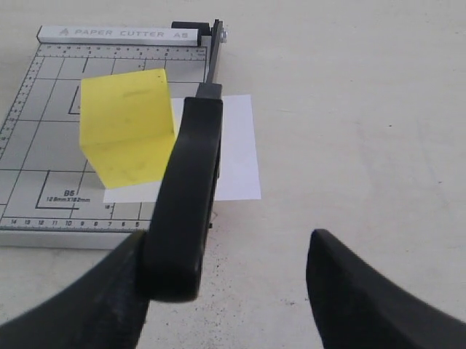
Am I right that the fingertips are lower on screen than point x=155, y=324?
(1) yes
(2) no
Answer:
(2) no
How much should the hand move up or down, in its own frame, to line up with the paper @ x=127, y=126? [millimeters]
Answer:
up 9 mm
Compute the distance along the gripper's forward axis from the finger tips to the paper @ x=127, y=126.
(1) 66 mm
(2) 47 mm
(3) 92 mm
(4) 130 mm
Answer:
(4) 130 mm
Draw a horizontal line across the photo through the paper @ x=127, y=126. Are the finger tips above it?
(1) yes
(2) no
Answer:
(2) no
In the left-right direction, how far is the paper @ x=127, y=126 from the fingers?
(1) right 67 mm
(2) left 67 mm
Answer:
(2) left 67 mm
